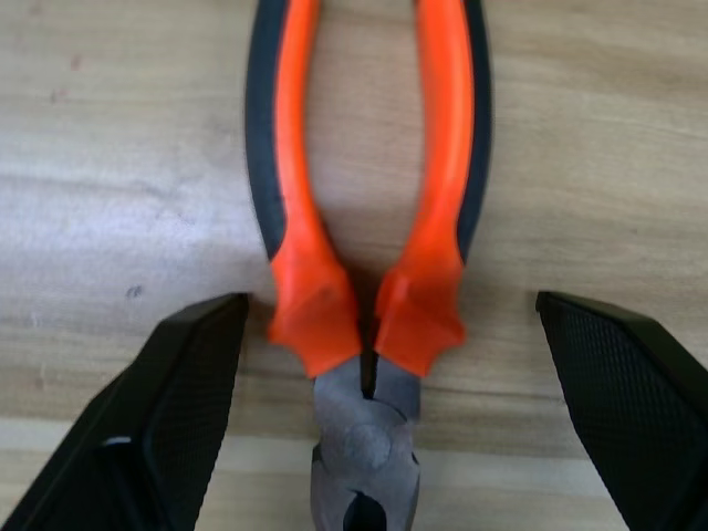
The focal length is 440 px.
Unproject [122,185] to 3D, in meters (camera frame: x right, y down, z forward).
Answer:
(-0.052, -0.019, 0.101)

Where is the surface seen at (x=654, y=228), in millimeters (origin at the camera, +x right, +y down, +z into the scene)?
(80, -10, 113)

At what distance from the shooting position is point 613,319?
0.249 feet

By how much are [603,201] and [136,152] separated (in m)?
0.116

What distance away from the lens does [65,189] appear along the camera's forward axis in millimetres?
99

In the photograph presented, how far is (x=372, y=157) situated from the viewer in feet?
0.337

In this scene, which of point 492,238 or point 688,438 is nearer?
point 688,438

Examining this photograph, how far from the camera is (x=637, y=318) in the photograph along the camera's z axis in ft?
0.247

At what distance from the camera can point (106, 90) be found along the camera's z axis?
100 mm

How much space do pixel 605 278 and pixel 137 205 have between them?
11.7cm

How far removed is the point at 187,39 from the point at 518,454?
13.1 centimetres

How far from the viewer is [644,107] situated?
0.360ft

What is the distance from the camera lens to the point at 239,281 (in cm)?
10.4

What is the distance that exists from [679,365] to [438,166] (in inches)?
2.11

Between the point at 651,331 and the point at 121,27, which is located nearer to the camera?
the point at 651,331

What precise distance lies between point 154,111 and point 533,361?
111 mm

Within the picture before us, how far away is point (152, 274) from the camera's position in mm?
102

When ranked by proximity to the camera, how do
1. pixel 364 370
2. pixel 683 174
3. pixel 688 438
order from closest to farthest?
pixel 688 438 → pixel 364 370 → pixel 683 174

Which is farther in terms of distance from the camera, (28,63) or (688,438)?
(28,63)

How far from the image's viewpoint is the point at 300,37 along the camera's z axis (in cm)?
8.6

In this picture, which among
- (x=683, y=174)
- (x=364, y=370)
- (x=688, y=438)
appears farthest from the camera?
(x=683, y=174)

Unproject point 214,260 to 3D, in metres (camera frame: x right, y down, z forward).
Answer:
(-0.032, -0.001, 0.103)

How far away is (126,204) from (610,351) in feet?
0.342
